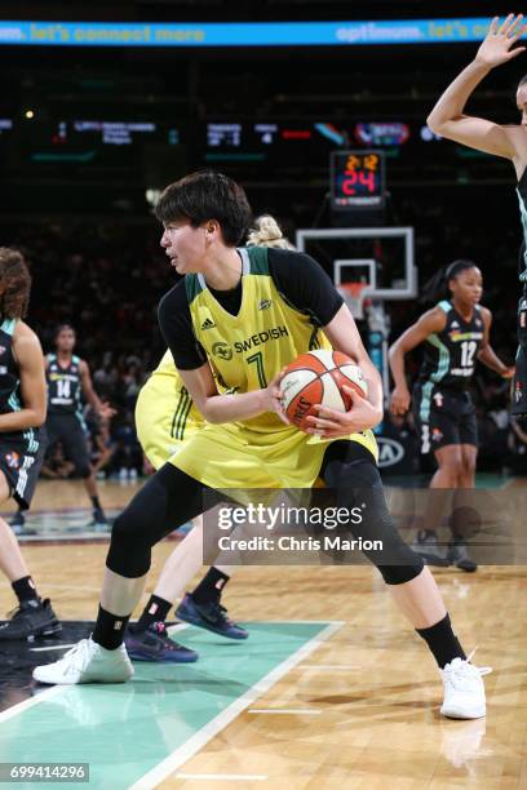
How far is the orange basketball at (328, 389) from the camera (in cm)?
356.6
